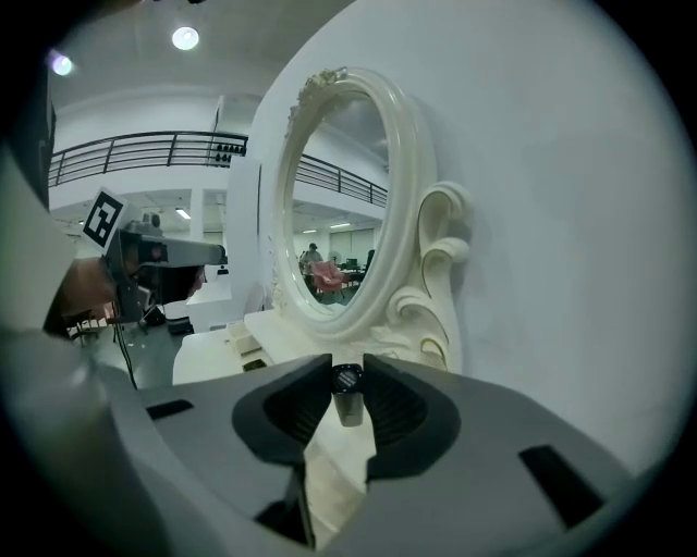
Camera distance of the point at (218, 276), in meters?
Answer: 2.049
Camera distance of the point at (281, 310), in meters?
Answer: 0.591
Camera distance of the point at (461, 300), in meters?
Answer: 0.176
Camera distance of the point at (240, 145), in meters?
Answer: 2.744
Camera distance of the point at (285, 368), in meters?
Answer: 0.080
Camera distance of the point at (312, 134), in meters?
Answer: 0.420
